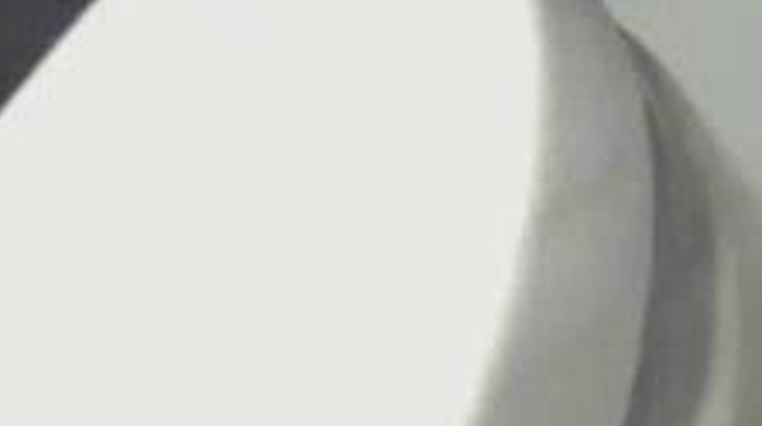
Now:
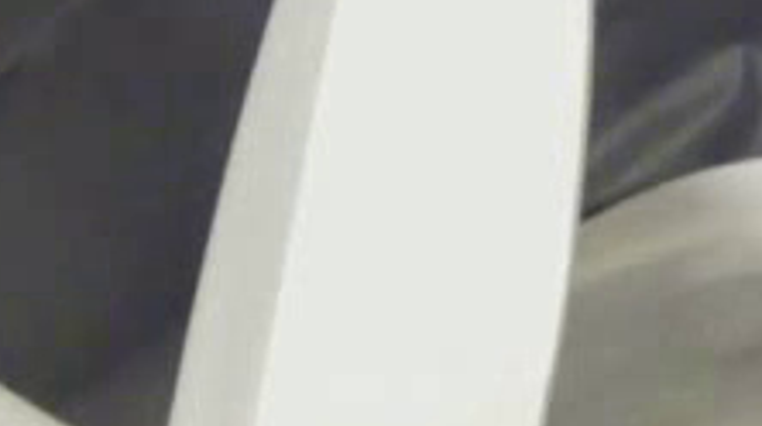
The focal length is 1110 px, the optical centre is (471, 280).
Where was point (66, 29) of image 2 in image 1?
out of view
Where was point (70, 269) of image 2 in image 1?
out of view
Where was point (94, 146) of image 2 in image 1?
out of view
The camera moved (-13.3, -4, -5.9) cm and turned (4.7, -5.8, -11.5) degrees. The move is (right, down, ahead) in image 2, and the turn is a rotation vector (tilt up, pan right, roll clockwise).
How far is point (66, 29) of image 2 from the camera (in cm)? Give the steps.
Same point in image 1: out of view, so can't triangulate
Estimated depth ≈ 92.6 cm
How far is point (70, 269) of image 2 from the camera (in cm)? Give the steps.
Same point in image 1: out of view, so can't triangulate
Estimated depth ≈ 112.4 cm
